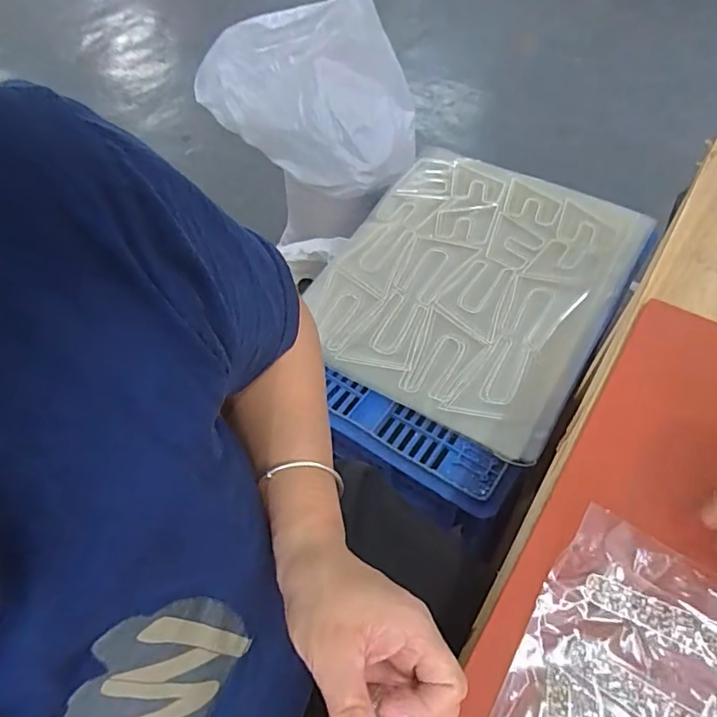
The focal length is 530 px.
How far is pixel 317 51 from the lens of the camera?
1120mm

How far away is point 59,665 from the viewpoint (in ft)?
0.697

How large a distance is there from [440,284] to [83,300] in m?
0.777

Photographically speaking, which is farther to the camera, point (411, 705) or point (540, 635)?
point (540, 635)

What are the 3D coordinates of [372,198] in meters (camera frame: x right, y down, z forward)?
(0.033, -0.366, 1.239)

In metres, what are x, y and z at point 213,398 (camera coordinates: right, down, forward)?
(-0.070, 0.019, 0.257)

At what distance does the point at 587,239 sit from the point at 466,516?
0.552 metres

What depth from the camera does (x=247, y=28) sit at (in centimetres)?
114.5

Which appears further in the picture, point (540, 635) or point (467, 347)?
point (467, 347)

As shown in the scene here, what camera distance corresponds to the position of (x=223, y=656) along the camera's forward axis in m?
0.279

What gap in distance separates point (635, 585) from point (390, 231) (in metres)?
0.770

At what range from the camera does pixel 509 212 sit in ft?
3.334

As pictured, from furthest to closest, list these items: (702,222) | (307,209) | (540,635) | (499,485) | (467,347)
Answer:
(307,209), (467,347), (499,485), (702,222), (540,635)

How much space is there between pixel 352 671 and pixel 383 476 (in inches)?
21.38

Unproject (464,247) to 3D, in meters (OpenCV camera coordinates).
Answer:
(0.193, -0.202, 0.979)

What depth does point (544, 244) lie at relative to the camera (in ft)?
3.172

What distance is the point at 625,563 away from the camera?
0.395m

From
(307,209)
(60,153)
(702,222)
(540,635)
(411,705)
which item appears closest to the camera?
(60,153)

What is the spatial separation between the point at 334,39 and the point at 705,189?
77.9cm

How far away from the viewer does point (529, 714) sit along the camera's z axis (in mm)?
352

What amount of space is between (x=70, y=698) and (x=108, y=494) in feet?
0.317

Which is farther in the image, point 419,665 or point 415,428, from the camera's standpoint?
point 415,428

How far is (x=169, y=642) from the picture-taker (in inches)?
9.82
